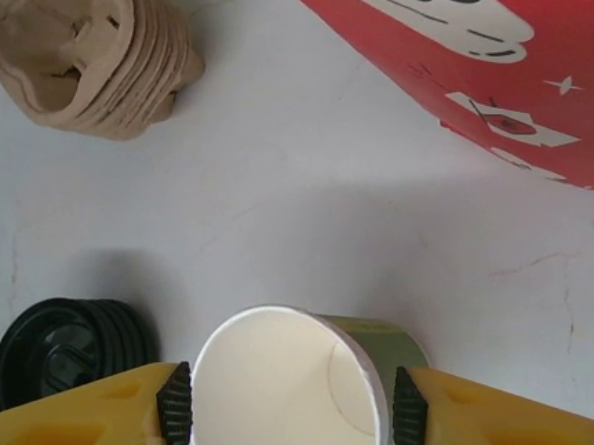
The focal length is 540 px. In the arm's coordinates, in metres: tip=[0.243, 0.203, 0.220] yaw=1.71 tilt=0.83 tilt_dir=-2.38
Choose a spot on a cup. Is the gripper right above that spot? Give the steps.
Cup: at (292, 383)
Spot straight below the gripper: (515, 328)
Offset right in the picture ≈ -0.103 m
Offset up in the picture ≈ -0.030 m
Picture right, in the arm's axes = (cos(yaw), sin(yaw)) = (cos(1.71), sin(1.71)) = (-0.139, 0.990)
Picture up, in the arm's axes = (-sin(yaw), cos(yaw)) = (-0.990, -0.139)
Move = offset right · picture right + offset up · picture up = -0.103 · (-0.139, 0.990) + (-0.030) · (-0.990, -0.139) = (0.044, -0.098) m
New position = tip + move = (0.243, 0.203) + (0.044, -0.098) = (0.287, 0.105) m
Length of the move = √(0.044² + (-0.098)²) = 0.107 m
Lined up (within 0.02 m)? 0.107 ≥ 0.02, so no
